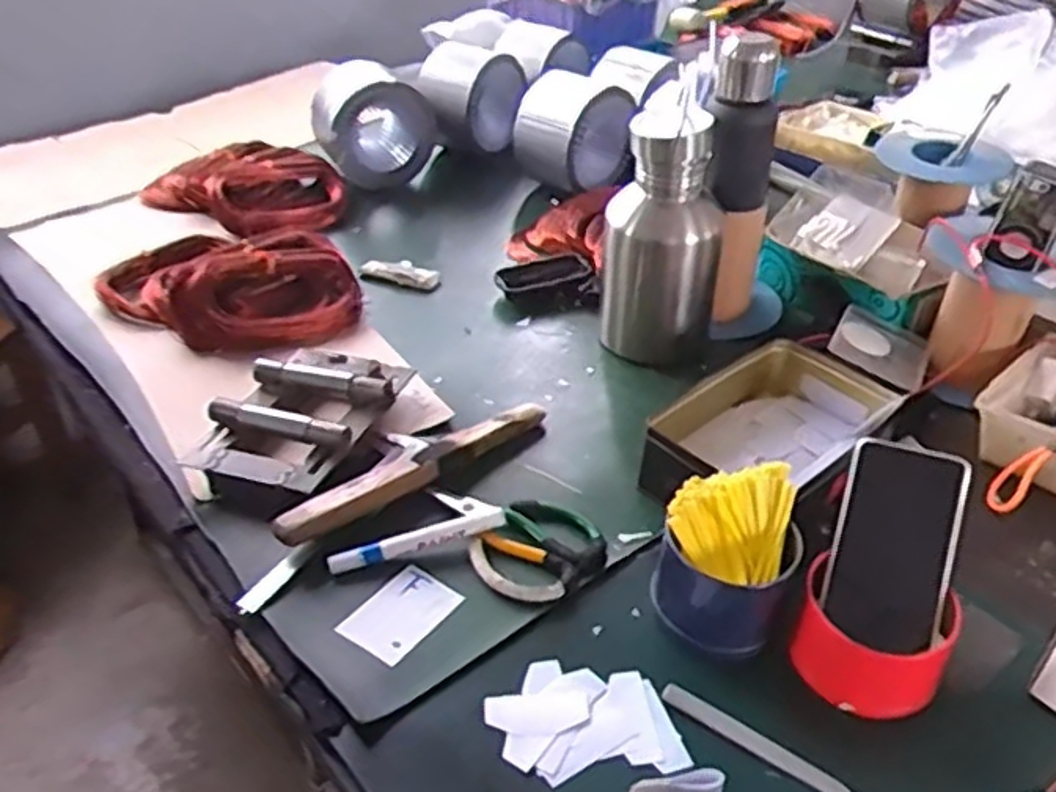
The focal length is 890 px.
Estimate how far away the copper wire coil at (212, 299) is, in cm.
98.7
